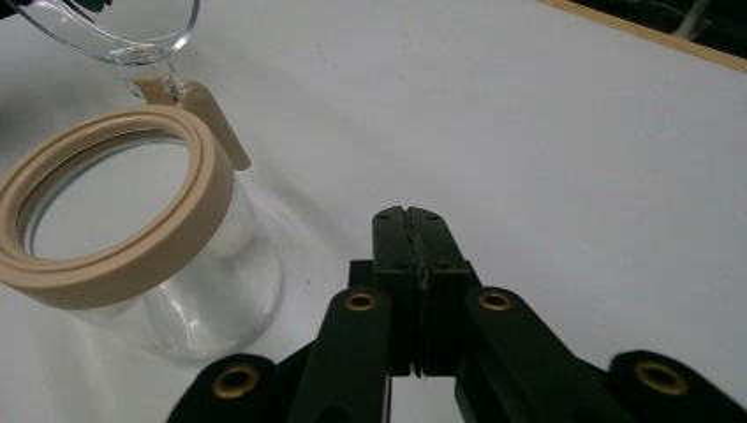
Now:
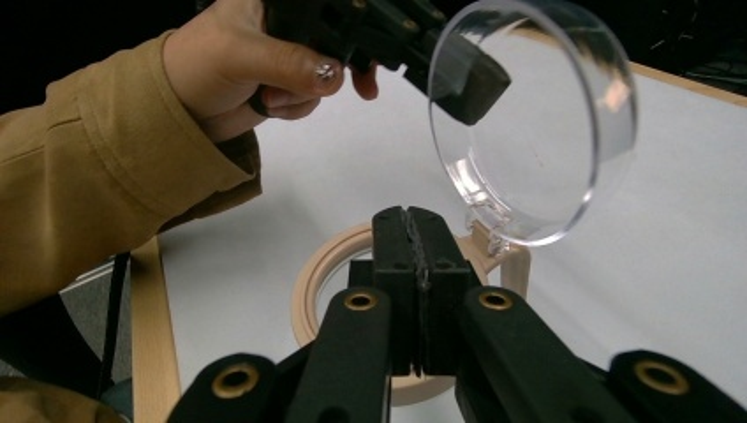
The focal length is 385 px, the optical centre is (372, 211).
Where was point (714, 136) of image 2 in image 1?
[482, 21]
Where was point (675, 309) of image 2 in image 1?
[414, 180]
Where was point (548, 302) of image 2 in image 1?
[304, 192]
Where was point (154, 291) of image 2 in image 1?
out of view
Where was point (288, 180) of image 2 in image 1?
[44, 107]
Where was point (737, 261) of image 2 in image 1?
[473, 131]
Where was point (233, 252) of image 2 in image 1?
out of view
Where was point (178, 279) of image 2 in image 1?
out of view
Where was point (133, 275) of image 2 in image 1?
out of view
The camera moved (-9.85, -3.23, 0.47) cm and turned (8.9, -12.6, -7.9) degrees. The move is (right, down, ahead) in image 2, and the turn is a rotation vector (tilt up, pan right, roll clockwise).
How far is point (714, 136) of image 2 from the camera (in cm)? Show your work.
In image 1: (482, 21)
Lens distortion: small
Corrected for the turn = (482, 21) rotated by (-8.9, 12.6, 7.9) degrees = (594, 99)
Parallax in x = 594 - 714 = -120 px
Pixels from centre = 594 - 372 = 222 px
Depth = (focal length * move right - pixels from centre * move ahead) / parallax = (385 * (-9.85) - 222 * 0.47) / (-120) = (-3792.25 - 104.34) / (-120) = -3896.59 / (-120) = 32.5 cm
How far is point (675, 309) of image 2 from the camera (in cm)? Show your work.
In image 1: (414, 180)
Lens distortion: small
Corrected for the turn = (414, 180) rotated by (-8.9, 12.6, 7.9) degrees = (503, 252)
Parallax in x = 503 - 675 = -172 px
Pixels from centre = 503 - 372 = 131 px
Depth = (focal length * move right - pixels from centre * move ahead) / parallax = (385 * (-9.85) - 131 * 0.47) / (-172) = (-3792.25 - 61.57) / (-172) = -3853.82 / (-172) = 22.4 cm
